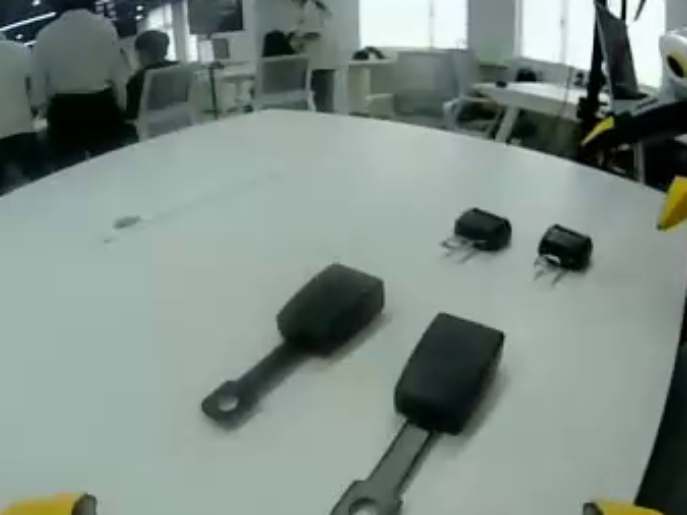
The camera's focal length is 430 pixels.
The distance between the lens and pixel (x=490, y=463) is 20.5 cm.
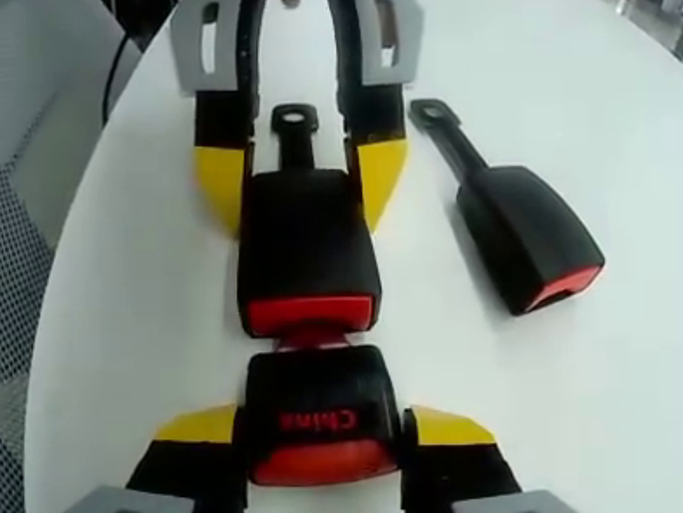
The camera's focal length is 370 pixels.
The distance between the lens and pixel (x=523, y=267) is 14.5 cm.
